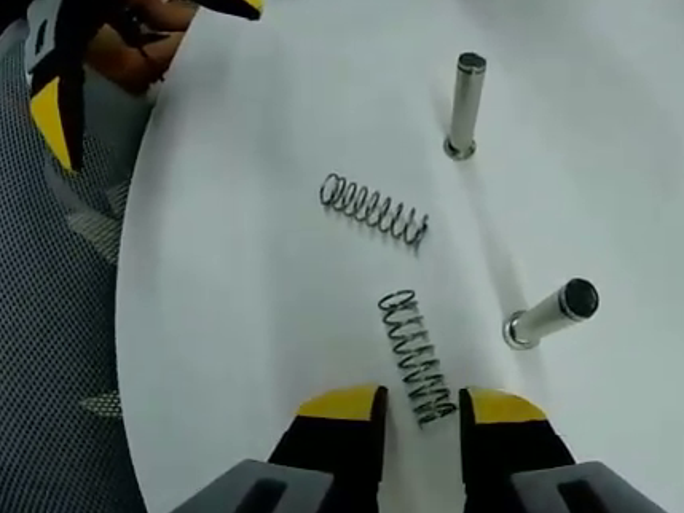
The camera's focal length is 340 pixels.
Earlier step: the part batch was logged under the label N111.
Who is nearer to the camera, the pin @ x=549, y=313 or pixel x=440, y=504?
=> the pin @ x=549, y=313
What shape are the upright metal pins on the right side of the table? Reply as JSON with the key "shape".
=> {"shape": "cylindrical"}
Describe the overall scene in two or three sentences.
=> A white tabletop with a curved edge holds two metal coil springs and two metal pins standing on flanged ends. Black and grey gripper jaws with yellow tips reach in from the bottom, and part of another yellow-tipped gripper with a hand near it is at the upper left. Grey mesh fabric is visible beyond the table's edge on the left.
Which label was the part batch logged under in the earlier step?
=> The part batch was logged under the label N111.
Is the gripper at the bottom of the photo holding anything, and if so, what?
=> The jaws are open on either side of a spring, and they don't appear to be gripping it.
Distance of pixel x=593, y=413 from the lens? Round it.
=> 4 inches from the camera.
